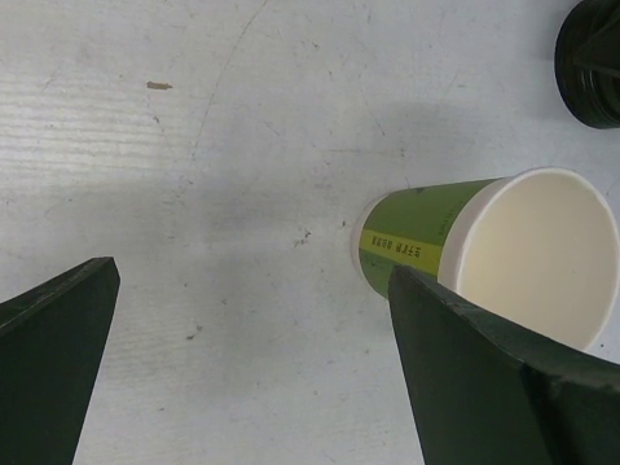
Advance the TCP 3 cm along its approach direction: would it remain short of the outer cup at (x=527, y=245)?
yes
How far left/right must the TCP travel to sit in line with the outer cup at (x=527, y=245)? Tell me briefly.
12.8 cm to the right, approximately.
